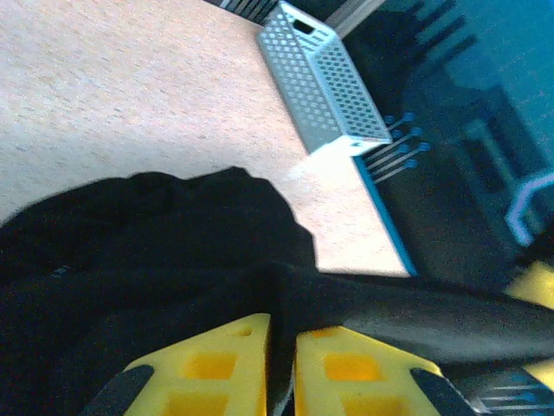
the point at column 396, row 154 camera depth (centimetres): 74.0
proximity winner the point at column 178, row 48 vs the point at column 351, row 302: point at column 351, row 302
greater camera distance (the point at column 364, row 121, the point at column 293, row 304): point at column 364, row 121
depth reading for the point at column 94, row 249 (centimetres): 26.0
